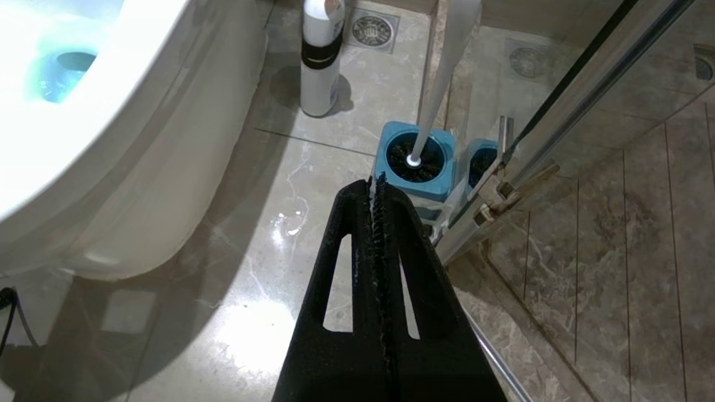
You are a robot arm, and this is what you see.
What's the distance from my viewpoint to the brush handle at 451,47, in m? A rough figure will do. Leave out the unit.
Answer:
0.45
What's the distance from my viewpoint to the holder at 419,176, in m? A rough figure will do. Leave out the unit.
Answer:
0.62
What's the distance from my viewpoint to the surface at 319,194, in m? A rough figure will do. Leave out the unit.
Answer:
0.78
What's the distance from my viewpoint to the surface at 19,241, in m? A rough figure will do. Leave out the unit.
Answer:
0.33
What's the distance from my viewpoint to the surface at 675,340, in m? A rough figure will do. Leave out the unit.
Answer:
0.73
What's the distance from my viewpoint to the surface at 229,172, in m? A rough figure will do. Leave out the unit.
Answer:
0.77
